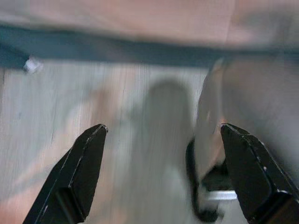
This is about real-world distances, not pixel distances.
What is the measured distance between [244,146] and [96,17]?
23.2cm

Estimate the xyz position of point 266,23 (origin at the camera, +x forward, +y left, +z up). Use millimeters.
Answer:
(212, -130, 98)

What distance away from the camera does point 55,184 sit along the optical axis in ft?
0.222

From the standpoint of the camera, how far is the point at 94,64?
0.524m

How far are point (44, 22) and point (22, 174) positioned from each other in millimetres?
439

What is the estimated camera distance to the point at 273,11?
194 mm

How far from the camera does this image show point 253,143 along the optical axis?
0.084 metres

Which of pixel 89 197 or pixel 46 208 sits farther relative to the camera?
pixel 89 197

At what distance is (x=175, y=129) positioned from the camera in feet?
1.611

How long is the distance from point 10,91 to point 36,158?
21.1 cm

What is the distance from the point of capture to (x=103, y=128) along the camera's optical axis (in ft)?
0.359

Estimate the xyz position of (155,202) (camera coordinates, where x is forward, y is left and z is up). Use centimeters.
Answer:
(47.9, -1.2, -23.1)

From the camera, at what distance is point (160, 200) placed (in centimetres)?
47.8

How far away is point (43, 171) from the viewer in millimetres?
516

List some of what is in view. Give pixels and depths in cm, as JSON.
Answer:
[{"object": "wooden floor", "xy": [56, 112], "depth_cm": 52.6}]

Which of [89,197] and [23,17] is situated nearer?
[89,197]

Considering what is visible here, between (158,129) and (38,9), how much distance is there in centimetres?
35.2

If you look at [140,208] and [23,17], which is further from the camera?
[140,208]
